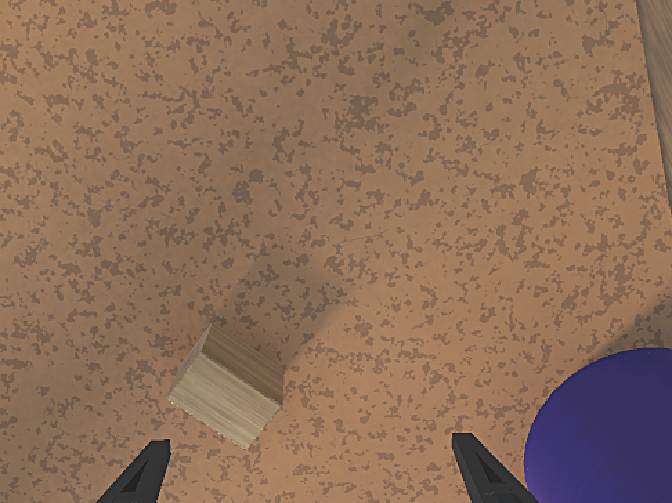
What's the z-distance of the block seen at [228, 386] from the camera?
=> ~0.200m.
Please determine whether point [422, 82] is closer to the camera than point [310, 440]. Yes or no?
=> Yes.
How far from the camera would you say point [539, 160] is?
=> ~0.214m.
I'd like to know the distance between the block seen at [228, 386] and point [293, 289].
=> ~0.041m.
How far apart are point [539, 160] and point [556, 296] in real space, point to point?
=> ~0.050m.
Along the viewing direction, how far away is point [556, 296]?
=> ~0.227m.
